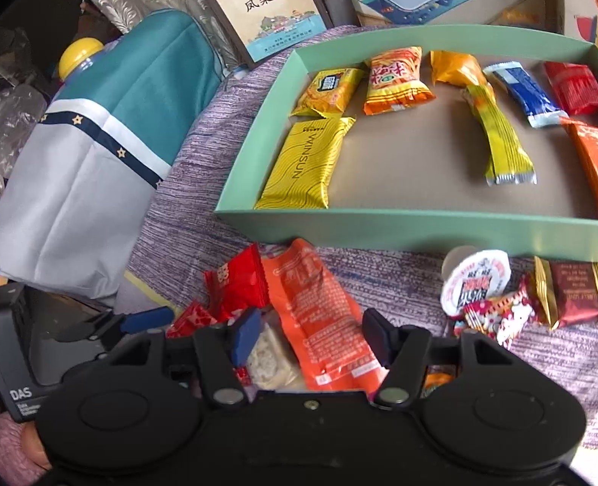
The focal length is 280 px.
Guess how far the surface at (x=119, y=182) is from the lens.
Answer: 34.2 cm.
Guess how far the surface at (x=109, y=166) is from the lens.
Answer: 32.1 cm.
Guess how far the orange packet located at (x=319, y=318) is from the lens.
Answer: 18.0 cm.
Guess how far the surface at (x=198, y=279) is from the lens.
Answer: 27.0 cm.
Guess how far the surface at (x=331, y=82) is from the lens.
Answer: 27.6 cm.
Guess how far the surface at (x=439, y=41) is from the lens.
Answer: 21.7 cm.
